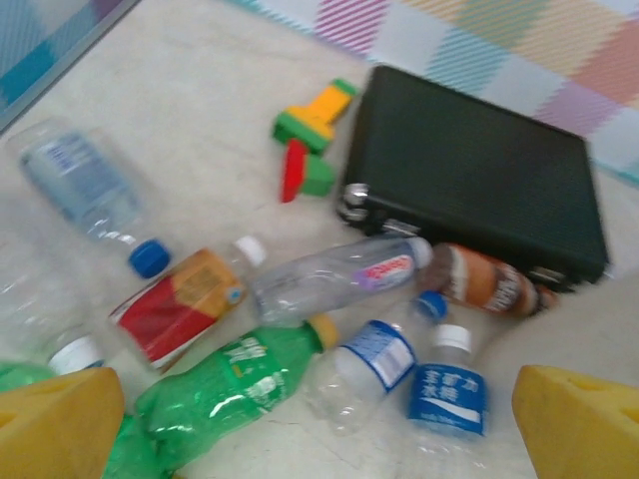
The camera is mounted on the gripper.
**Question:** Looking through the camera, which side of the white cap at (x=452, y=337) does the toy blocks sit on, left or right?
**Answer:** left

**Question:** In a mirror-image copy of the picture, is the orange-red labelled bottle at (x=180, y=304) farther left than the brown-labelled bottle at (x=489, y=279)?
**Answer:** no

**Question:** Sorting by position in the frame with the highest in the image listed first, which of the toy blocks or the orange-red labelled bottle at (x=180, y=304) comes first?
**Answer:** the toy blocks

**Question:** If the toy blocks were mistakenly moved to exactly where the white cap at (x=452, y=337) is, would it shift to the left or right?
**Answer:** right

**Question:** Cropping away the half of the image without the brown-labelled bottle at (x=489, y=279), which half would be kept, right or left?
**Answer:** right

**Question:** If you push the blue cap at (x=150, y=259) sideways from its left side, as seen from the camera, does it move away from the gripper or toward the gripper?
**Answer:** toward the gripper

